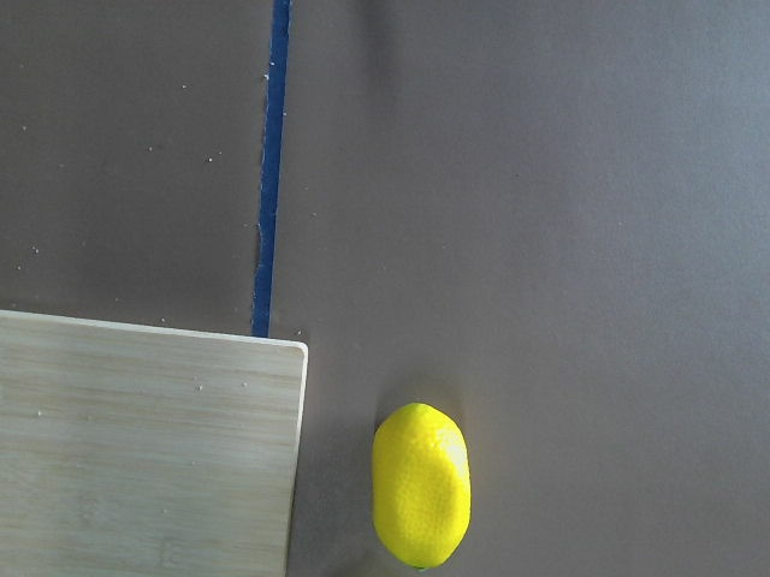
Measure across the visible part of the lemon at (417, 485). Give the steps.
Real span ≈ 5.2 cm
Endpoints: (373, 485), (471, 485)
Span in pixels = 471 - 373 = 98 px
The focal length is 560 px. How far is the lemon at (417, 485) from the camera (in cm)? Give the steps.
Depth = focal length × real span / span in pixels = 560 × 5.2 / 98 = 29.7 cm
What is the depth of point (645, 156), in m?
0.326
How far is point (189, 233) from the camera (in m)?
0.321
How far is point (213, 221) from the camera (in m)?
0.321
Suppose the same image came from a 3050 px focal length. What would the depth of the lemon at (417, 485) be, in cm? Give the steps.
Depth = focal length × real span / span in pixels = 3050 × 5.2 / 98 = 161.8 cm
